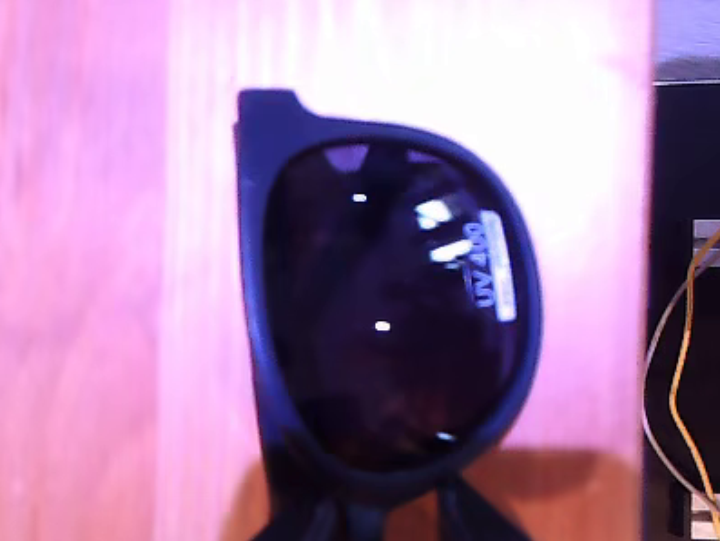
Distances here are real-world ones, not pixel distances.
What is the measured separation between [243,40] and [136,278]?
0.156 feet

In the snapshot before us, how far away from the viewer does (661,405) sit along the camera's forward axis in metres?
0.709

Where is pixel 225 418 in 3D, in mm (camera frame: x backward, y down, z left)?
(-148, 27, 25)

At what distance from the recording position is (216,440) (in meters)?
0.148

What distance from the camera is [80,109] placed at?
0.510ft

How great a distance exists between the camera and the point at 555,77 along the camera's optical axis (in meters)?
0.144

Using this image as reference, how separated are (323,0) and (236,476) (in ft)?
0.286

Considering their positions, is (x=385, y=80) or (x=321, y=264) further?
(x=385, y=80)

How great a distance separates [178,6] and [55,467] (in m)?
0.088

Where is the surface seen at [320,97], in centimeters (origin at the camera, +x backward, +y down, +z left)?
(-14.9, -3.1, 0.7)

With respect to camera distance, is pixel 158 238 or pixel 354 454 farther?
pixel 158 238

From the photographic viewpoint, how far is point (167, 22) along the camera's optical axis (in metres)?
0.154

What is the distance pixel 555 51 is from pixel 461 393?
62mm

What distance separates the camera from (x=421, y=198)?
0.417 feet

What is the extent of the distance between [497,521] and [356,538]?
2.8cm

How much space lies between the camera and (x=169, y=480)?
0.149m

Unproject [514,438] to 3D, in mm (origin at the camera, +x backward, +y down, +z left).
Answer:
(-141, 29, -27)

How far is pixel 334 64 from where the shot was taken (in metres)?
0.149

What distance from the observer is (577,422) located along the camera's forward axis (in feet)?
0.460

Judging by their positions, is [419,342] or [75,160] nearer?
[419,342]

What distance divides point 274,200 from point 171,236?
0.040m
